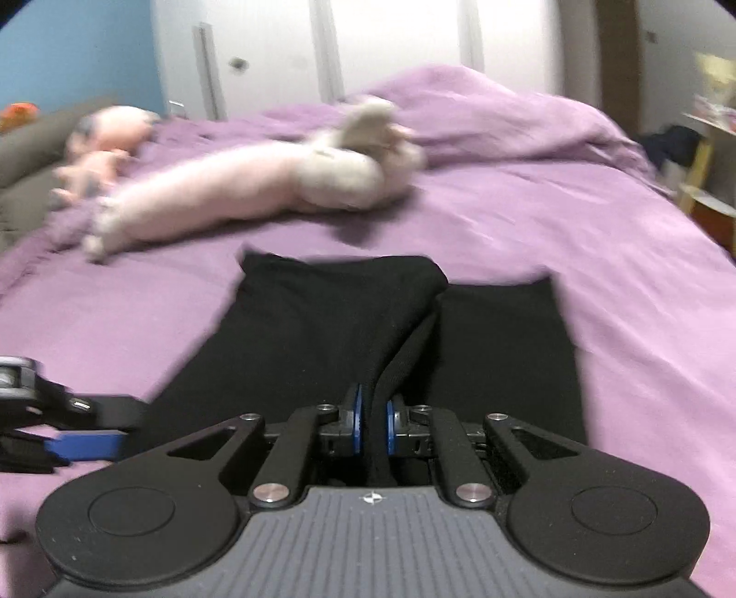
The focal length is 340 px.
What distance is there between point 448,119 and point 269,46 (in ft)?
5.501

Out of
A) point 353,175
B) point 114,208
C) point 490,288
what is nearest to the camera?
point 490,288

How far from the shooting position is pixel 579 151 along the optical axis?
62.3 cm

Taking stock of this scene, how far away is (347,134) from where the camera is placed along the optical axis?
1.262 ft

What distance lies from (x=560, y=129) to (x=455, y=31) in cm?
131.5

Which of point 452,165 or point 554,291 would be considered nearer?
point 554,291

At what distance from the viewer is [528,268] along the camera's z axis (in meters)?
0.306

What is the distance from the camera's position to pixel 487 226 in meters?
0.393

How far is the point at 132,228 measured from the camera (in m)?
0.491

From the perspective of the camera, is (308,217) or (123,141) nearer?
(308,217)

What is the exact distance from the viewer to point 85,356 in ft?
0.968

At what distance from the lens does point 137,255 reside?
50.8 centimetres

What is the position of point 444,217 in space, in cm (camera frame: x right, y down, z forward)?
(9.1, -12.2, 42.4)

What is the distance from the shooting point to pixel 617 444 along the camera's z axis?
0.154 m

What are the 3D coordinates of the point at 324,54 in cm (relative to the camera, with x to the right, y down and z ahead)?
(-27.9, -146.4, 153.0)

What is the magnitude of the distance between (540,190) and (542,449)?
52.0cm

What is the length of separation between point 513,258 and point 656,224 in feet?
0.910

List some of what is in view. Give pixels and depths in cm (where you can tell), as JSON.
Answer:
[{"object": "black garment", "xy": [322, 322]}, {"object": "doll", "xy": [106, 138], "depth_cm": 74.5}, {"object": "purple bed sheet", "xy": [621, 276], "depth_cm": 27.0}]
